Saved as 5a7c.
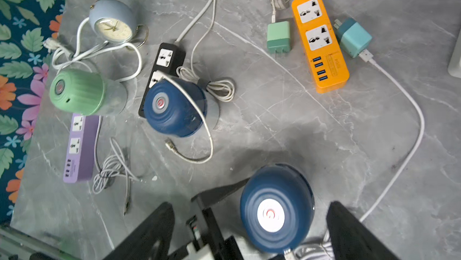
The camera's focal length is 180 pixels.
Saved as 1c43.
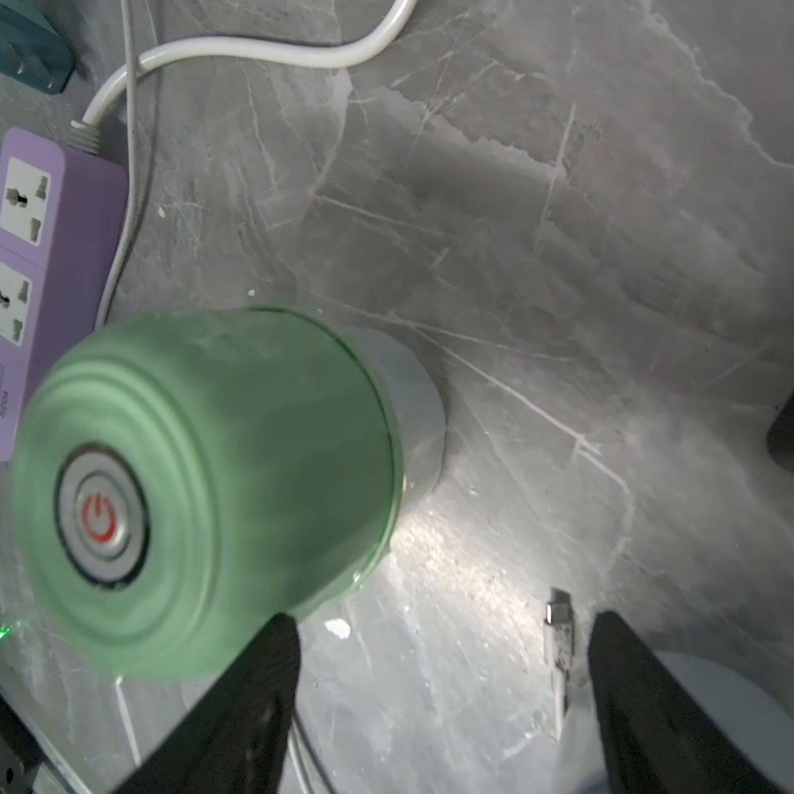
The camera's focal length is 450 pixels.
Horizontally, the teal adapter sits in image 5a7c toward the right.
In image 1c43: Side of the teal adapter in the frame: left.
